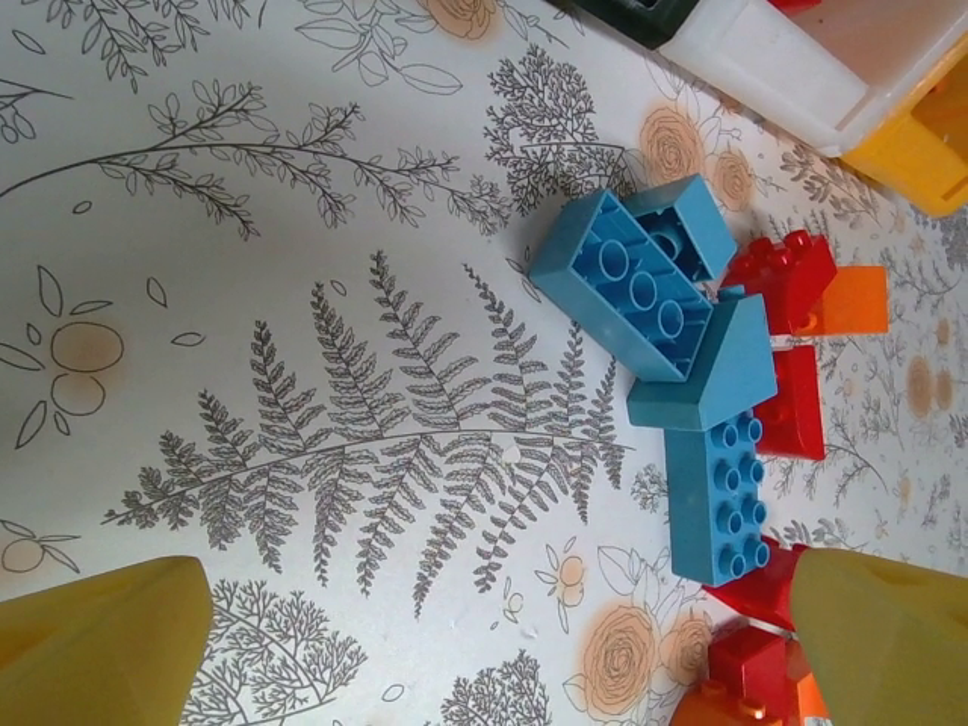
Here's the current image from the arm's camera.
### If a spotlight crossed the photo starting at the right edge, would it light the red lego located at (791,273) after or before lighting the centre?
Before

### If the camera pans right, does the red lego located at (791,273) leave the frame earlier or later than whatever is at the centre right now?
Later

